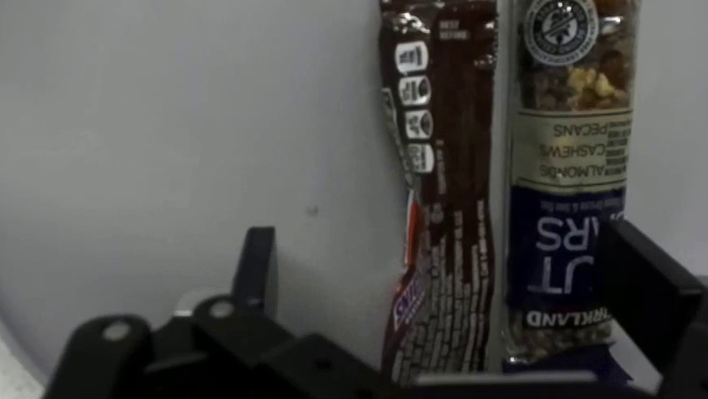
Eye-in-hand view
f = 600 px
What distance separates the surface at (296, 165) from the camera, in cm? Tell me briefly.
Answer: Seen from the camera, the surface at (296, 165) lies at a depth of 17.8 cm.
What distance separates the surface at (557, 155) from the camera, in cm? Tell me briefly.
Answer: Seen from the camera, the surface at (557, 155) lies at a depth of 16.9 cm.
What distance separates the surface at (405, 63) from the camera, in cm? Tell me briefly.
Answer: Seen from the camera, the surface at (405, 63) lies at a depth of 15.3 cm.
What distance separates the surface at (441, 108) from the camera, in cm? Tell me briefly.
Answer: Seen from the camera, the surface at (441, 108) lies at a depth of 15.5 cm.
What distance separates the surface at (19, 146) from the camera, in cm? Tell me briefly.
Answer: Seen from the camera, the surface at (19, 146) lies at a depth of 15.6 cm.
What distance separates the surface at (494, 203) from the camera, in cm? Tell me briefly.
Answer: Seen from the camera, the surface at (494, 203) lies at a depth of 18.5 cm.
